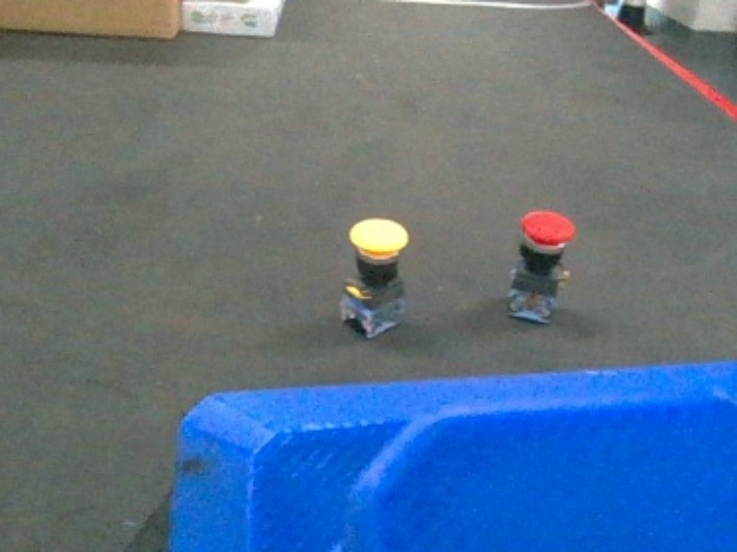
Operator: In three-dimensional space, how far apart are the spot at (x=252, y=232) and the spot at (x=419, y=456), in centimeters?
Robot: About 64.5 centimeters.
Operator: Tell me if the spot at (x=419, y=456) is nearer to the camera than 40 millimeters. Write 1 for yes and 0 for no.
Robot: 0
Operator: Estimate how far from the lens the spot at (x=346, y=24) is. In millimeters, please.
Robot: About 1316 millimeters.
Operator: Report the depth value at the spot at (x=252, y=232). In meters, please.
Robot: About 0.698 meters.
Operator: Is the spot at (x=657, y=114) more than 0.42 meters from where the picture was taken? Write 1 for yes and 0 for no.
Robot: 1
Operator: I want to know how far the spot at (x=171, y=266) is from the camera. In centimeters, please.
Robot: About 64.3 centimeters.
